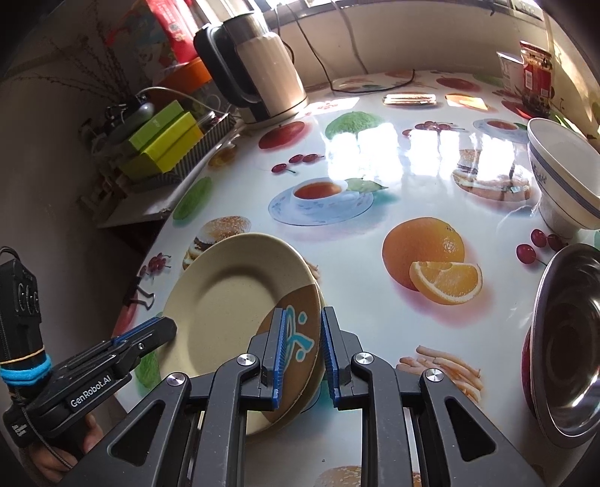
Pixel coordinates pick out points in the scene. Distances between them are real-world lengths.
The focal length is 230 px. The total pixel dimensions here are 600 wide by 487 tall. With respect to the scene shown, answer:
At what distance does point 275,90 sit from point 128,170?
1.539 ft

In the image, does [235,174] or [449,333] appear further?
[235,174]

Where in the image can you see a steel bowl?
[566, 344]

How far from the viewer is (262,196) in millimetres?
262

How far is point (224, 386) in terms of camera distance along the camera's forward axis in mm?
65

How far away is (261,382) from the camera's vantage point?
7.3 cm

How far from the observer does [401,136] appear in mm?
235

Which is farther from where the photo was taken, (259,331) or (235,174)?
(235,174)

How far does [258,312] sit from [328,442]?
9.9 centimetres

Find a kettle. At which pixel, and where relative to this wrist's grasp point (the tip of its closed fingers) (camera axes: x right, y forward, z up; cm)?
(262, 70), offset (-6.5, 17.2, 35.3)

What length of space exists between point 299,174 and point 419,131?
165 millimetres

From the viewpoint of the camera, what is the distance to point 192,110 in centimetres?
46.7

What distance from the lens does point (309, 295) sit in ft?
0.413

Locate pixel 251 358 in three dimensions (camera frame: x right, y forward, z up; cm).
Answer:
(-1.8, 8.1, -4.0)

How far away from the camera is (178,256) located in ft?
0.881

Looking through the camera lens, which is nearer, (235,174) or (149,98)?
(235,174)

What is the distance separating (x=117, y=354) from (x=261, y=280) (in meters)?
0.112

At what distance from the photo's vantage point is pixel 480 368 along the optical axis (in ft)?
0.312

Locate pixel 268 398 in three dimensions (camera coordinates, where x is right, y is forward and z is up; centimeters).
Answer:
(-1.1, 6.6, -4.9)
